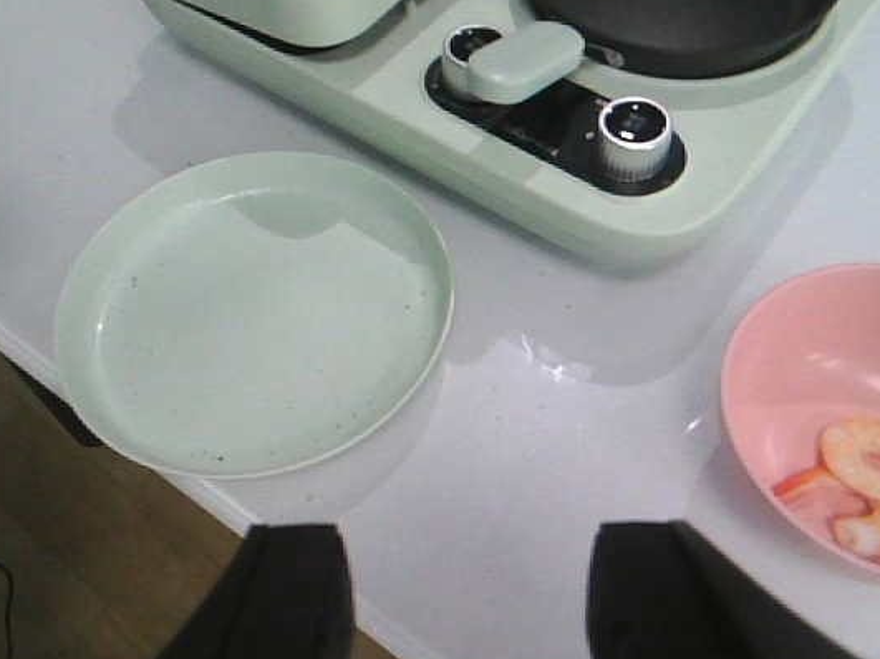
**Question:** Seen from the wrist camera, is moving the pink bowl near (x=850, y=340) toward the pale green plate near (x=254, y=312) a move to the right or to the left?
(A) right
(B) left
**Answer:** B

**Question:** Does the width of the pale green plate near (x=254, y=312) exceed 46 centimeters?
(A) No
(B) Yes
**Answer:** A

